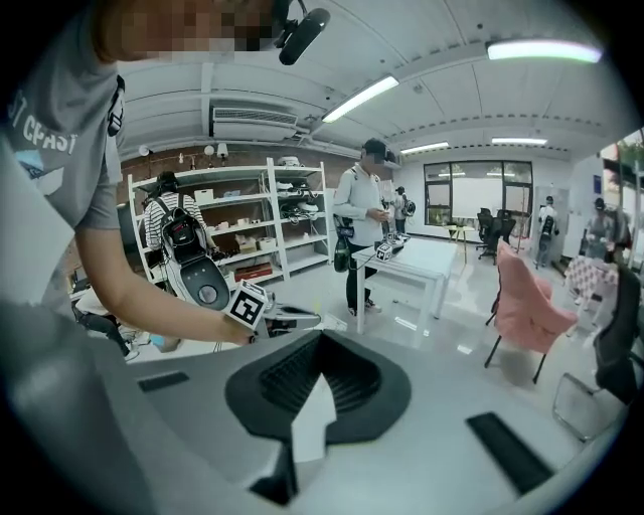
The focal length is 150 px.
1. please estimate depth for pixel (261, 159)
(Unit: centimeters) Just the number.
230.5
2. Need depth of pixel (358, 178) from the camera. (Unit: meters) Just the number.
1.022
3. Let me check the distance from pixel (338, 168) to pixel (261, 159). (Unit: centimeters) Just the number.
169.8
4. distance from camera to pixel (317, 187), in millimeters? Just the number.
2738
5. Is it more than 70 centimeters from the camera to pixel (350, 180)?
Yes.
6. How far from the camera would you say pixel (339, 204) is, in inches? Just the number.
42.0
